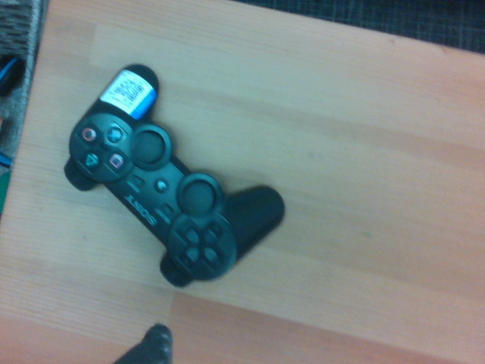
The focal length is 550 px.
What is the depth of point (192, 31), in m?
0.42
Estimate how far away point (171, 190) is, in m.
0.37
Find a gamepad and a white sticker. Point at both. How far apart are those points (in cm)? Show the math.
Gamepad: at (206, 227), depth ≈ 35.9 cm
White sticker: at (129, 92), depth ≈ 37.8 cm
Difference in the image plane ≈ 10.3 cm
Depth difference = 37.8 - 35.9 = 1.9 cm
Distance = √(difference in the image plane² + depth difference²) = √(10.3² + 1.9²) = 10.5 cm
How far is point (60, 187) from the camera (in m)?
0.41
